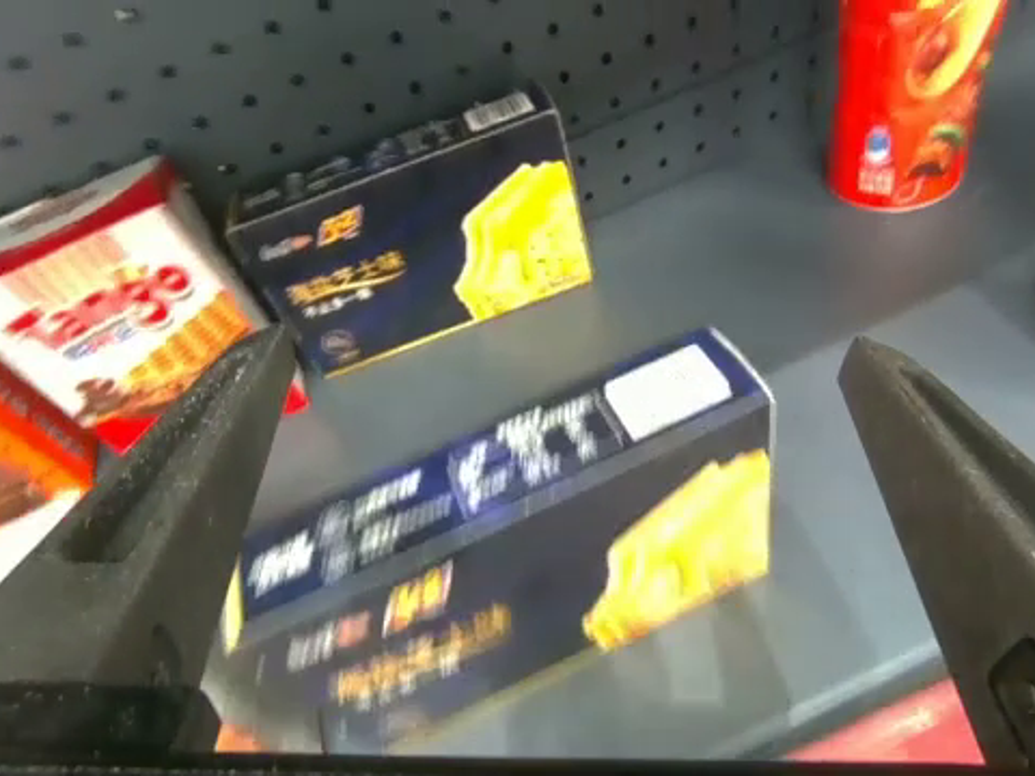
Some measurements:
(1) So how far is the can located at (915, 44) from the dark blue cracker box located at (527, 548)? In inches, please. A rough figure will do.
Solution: It comes to 11 in.
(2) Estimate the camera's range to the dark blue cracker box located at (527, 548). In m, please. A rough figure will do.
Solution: Maybe 0.20 m.
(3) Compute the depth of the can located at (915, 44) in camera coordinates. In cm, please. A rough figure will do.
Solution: 31 cm or so.
